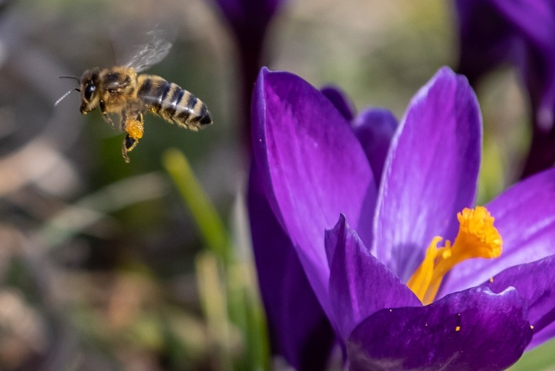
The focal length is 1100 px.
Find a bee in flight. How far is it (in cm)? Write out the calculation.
Location: (139, 95)
Opposite edges: (63, 77), (206, 108)
Size in the image = √((206 - 63)² + (108 - 77)²) = 146 px
Real size ≈ 1.5 cm
Distance = focal length × real size / size in the image = 1100 × 1.5 / 146 = 11.3 cm
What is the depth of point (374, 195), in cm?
10.1
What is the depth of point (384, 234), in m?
0.100
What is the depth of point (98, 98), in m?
0.111
